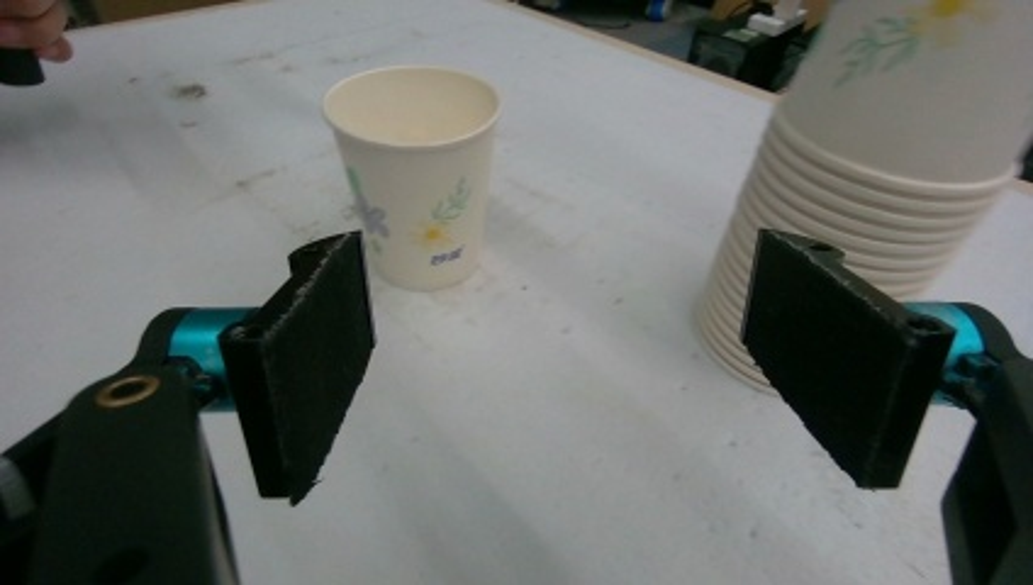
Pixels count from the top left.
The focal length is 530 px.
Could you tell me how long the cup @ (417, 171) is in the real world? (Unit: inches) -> It measures roughly 3.9 in.
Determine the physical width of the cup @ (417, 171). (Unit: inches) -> Close to 2.2 in.
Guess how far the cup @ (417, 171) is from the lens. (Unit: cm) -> Around 20.1 cm.
